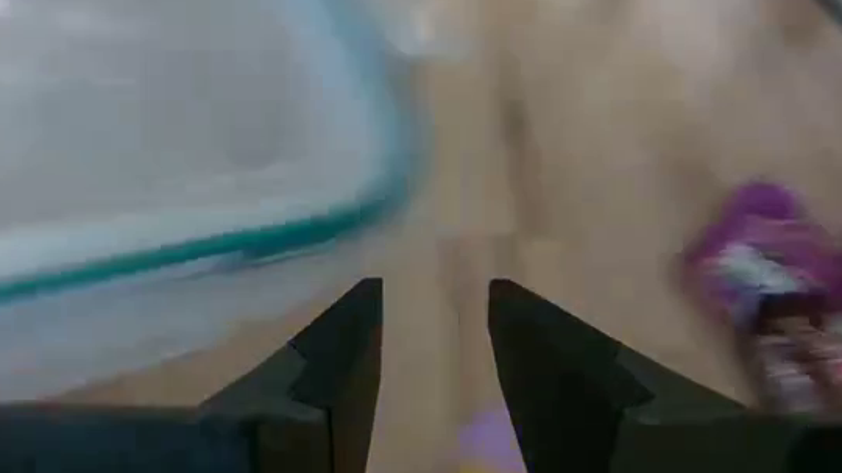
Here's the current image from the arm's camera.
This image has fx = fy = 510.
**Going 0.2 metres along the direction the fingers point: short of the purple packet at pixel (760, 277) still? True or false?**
False

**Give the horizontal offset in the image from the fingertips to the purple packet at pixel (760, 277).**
Right: 14.3 centimetres

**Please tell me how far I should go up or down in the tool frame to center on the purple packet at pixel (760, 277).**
Down: 4.1 centimetres

